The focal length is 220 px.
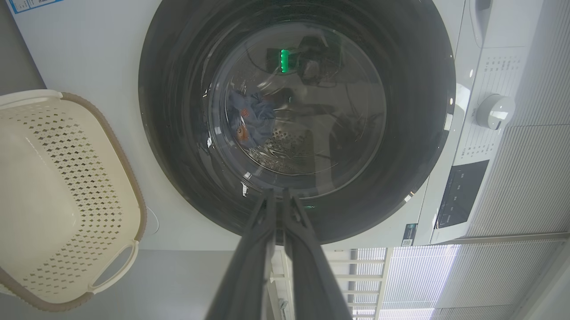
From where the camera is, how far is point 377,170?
1.287 ft

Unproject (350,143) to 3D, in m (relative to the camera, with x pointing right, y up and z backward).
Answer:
(0.121, 0.050, -0.402)

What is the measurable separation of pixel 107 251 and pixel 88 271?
0.153 feet

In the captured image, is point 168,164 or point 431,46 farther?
point 168,164

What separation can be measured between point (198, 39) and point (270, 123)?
7.13 inches

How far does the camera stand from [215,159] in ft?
1.404

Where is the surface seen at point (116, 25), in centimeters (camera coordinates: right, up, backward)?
(-28.2, 24.3, -34.6)

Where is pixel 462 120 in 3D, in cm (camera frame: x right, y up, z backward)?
(32.0, 8.9, -38.0)

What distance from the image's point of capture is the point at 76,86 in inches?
15.27

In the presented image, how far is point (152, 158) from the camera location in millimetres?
437

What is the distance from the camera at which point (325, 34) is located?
1.130ft

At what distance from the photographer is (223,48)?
14.08 inches

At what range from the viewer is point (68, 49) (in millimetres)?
365

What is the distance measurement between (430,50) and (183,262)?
1042 millimetres

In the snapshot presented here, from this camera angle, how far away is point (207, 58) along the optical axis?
0.354m

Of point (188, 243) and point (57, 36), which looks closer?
point (57, 36)

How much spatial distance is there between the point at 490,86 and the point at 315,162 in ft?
1.089

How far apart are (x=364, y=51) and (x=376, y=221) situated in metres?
0.298

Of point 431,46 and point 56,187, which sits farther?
point 56,187

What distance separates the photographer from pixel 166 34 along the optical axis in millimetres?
326

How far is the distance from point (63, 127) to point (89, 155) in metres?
0.065
